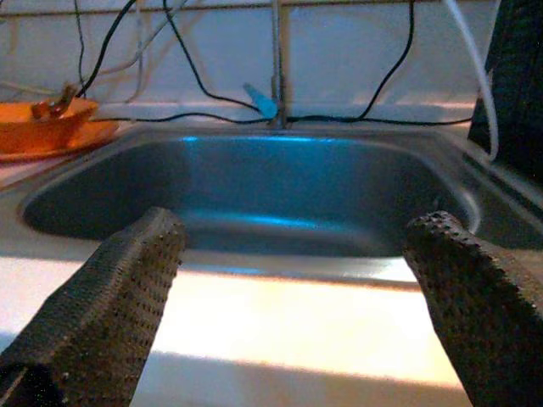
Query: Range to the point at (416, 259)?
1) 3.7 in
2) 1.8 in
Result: 1
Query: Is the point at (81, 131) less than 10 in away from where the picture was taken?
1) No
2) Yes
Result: 1
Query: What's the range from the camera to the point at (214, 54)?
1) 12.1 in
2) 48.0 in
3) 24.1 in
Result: 3
